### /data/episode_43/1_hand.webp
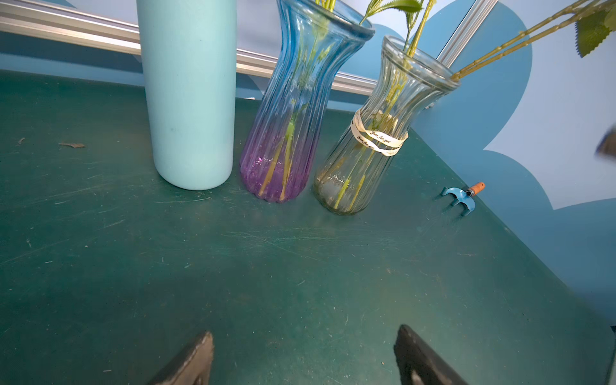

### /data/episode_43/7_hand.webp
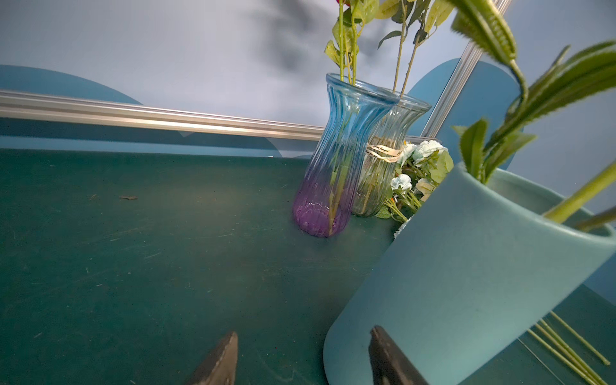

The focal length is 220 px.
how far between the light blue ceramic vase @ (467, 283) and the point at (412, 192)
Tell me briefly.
It comes to 44.5 cm.
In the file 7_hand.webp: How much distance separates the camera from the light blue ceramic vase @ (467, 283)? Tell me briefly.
Maybe 10.4 cm.
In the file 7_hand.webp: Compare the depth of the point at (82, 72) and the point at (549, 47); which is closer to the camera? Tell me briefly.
Looks like the point at (82, 72).
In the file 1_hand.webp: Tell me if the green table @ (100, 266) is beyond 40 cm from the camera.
No
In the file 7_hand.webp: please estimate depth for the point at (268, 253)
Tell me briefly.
That's 31.1 cm.
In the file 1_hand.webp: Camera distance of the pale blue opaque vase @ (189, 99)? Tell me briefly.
Its depth is about 19.8 cm.
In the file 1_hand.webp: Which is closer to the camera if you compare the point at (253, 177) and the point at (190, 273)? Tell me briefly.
Going with the point at (190, 273).
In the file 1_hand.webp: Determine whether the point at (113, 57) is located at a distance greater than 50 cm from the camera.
No
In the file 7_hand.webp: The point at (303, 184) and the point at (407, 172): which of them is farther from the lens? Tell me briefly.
The more distant is the point at (407, 172).
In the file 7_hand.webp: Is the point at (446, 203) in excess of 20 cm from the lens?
No
